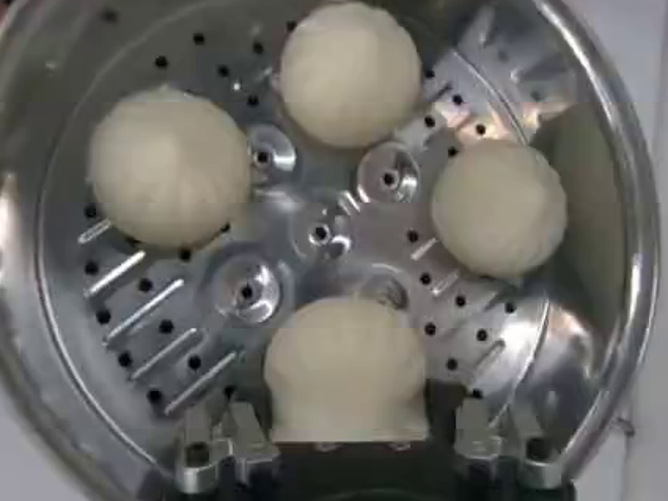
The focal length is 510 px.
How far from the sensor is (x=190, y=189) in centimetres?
22.5

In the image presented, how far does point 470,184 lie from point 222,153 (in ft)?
0.42

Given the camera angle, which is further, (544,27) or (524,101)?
(524,101)

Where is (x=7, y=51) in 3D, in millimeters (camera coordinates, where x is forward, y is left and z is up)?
(192, 123, 75)

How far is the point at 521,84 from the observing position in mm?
284

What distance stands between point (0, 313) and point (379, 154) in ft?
0.65

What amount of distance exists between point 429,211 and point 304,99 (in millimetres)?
93

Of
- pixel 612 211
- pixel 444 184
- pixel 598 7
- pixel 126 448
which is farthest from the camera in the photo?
pixel 598 7

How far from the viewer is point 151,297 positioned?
9.96 inches

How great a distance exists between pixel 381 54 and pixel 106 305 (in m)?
0.18

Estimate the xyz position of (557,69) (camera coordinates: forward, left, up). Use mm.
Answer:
(263, -112, 91)

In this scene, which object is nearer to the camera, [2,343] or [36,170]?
[2,343]

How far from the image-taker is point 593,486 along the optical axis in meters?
0.44

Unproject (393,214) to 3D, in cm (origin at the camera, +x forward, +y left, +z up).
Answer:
(28.7, -3.3, 2.0)

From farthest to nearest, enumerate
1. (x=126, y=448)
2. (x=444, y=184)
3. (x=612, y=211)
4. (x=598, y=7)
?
(x=598, y=7) → (x=444, y=184) → (x=612, y=211) → (x=126, y=448)

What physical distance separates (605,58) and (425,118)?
3.70 inches

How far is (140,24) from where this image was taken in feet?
0.87

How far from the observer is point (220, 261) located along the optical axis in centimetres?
26.3

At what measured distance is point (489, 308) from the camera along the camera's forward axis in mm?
288

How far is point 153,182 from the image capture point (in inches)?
8.65

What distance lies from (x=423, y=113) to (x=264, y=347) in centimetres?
16.0

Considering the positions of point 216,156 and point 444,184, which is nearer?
point 216,156

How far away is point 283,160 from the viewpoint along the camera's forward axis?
0.918 feet
